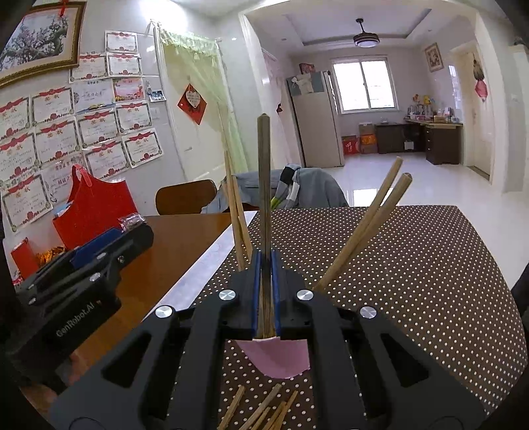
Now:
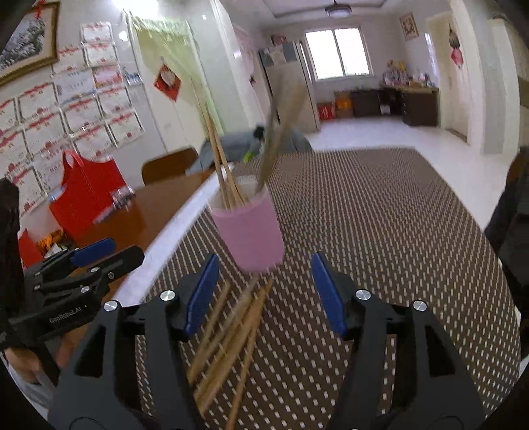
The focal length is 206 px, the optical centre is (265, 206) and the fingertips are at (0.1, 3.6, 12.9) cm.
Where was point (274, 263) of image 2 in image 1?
[301, 372]
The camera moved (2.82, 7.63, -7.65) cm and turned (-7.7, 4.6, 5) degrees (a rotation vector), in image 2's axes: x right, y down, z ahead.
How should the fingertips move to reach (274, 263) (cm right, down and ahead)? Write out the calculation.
Match in image 1: (301, 372)
Lens distortion: too large to triangulate
Estimated depth ≈ 26.7 cm
Right of the camera ≈ 1.3 cm
Down from the camera ≈ 7.5 cm
From the fingertips = (right, down, depth) - fingertips = (1.3, 7.5, 26.7) - (0.1, 3.6, 12.9) = (1.2, 3.9, 13.8) cm
If I closed now, would that point be between the fingertips? no
